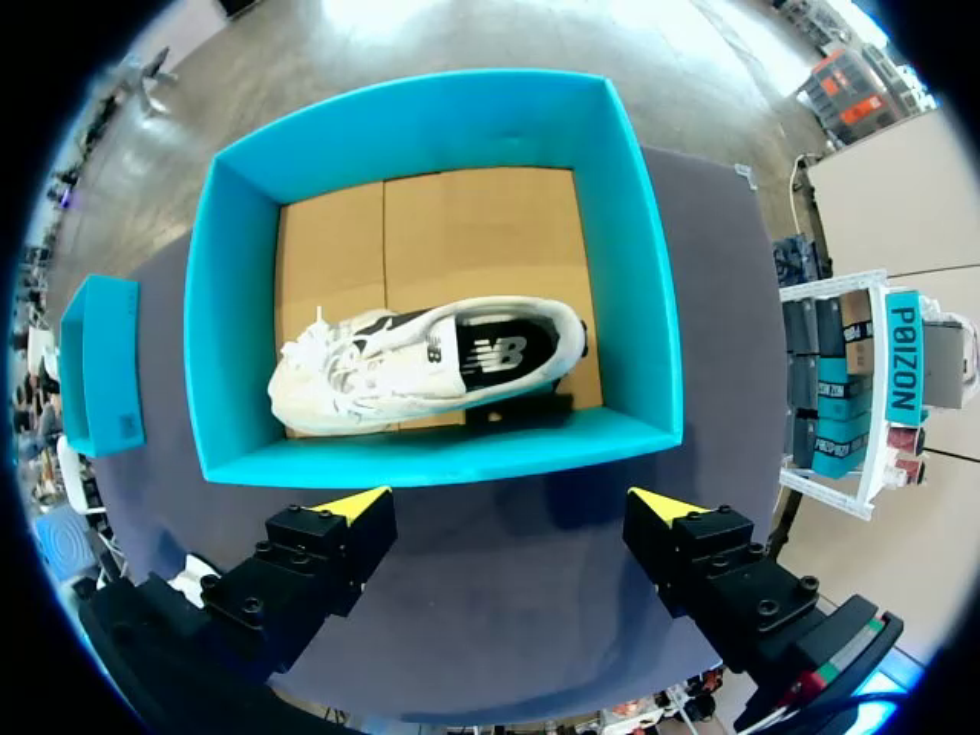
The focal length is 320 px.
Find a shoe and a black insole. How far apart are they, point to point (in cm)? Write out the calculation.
Shoe: pixel (372, 371), depth ≈ 21.7 cm
Black insole: pixel (501, 351), depth ≈ 26.7 cm
Offset in the image plane ≈ 9.3 cm
Depth offset = 26.7 - 21.7 = 5.0 cm
Straight-line distance = √(offset in the image plane² + depth offset²) = √(9.3² + 5.0²) = 10.6 cm
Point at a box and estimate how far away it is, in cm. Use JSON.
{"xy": [437, 123], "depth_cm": 21.9}
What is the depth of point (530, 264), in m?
0.313
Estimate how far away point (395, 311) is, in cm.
30.6
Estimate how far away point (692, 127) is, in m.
1.107
